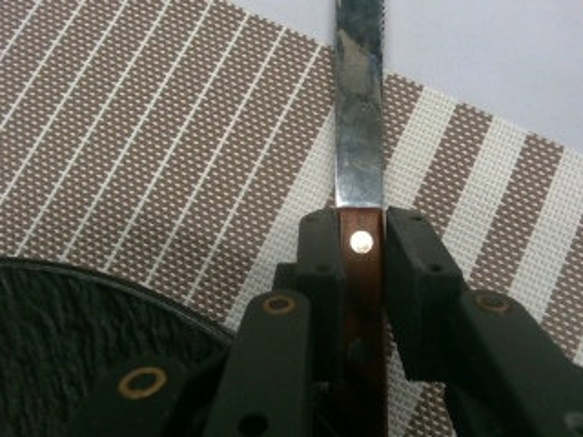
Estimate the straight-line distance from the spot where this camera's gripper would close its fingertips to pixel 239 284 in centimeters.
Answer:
3.4

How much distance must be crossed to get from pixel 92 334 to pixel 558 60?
0.152 metres

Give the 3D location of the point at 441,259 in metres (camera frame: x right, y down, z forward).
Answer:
(0.030, 0.008, 0.076)

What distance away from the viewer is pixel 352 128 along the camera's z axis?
0.330 feet

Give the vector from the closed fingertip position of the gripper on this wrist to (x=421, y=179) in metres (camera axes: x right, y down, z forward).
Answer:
(0.020, -0.020, 0.001)

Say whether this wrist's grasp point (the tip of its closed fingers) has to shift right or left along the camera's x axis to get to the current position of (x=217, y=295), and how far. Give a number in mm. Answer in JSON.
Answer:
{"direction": "left", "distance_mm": 38}

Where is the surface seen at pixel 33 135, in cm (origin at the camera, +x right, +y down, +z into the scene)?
(-7.8, -2.5, 12.6)

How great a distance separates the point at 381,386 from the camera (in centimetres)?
8.7

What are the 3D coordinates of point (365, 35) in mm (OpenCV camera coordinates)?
(19, -47, 101)

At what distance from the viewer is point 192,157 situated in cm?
12.0

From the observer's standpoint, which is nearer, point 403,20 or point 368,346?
point 368,346

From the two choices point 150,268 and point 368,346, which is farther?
point 150,268

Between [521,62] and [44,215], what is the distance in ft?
0.497

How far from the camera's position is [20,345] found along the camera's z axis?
9.7cm

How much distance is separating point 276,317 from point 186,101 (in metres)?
0.082

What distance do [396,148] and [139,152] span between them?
7.6cm

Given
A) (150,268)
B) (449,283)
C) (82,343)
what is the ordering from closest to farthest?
1. (449,283)
2. (82,343)
3. (150,268)

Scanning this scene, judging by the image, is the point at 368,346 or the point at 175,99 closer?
the point at 368,346

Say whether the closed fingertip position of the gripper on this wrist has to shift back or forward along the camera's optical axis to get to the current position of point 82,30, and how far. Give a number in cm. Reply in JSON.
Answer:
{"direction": "forward", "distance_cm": 2.0}

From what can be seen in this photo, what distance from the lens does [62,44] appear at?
131 millimetres

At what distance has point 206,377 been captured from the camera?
6.6cm

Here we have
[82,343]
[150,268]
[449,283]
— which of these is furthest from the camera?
[150,268]

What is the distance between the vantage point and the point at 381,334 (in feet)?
0.293

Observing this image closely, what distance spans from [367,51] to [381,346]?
0.240 ft

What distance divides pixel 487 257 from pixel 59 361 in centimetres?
11.2

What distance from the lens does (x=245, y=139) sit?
0.120 meters

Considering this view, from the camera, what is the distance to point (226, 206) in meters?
0.116
